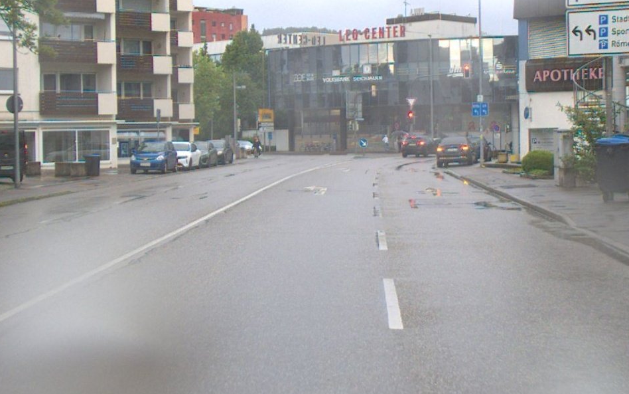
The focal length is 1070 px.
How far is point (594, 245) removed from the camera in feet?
50.2

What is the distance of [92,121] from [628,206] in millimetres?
43449

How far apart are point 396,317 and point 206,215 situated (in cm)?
1217

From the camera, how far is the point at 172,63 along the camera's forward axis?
2872 inches

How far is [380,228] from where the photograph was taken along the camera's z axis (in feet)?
59.1

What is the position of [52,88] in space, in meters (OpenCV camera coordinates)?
(-16.19, -6.37, 66.07)

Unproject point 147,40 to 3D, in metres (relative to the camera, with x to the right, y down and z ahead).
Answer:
(-11.56, -10.29, 73.94)

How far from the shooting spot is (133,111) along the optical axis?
7084cm

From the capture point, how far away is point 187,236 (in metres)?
16.4

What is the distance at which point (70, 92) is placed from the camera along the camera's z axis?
58881 mm

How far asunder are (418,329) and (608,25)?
52.9 feet

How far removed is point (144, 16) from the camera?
235 ft

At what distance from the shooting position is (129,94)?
73509mm

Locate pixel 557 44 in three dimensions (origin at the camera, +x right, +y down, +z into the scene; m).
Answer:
(5.36, -3.19, 23.45)

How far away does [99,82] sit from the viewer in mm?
62408
